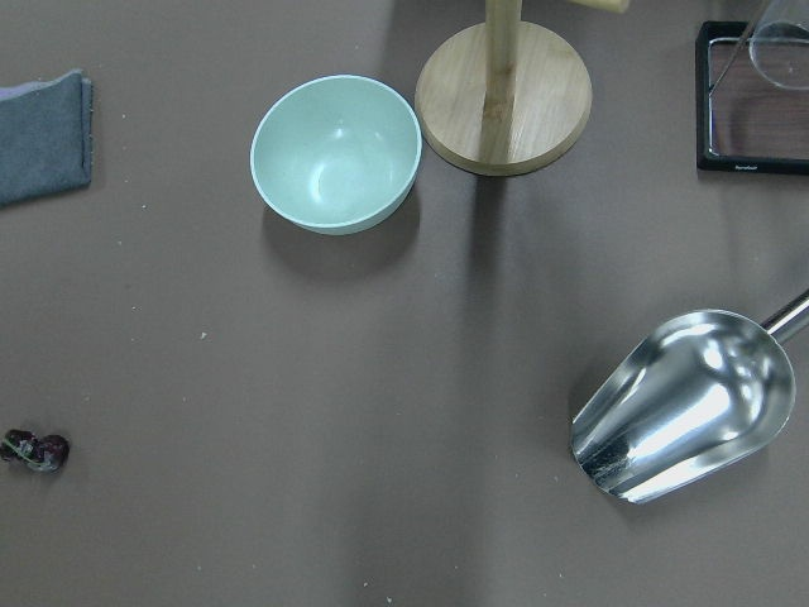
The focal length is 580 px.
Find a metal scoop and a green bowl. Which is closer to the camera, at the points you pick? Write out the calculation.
Metal scoop: at (703, 392), depth: about 40.0 cm
Green bowl: at (335, 152), depth: about 50.2 cm
Depths: 40.0 < 50.2
Answer: metal scoop
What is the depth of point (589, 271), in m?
0.458
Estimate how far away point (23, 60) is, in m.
0.592
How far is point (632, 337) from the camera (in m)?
0.439
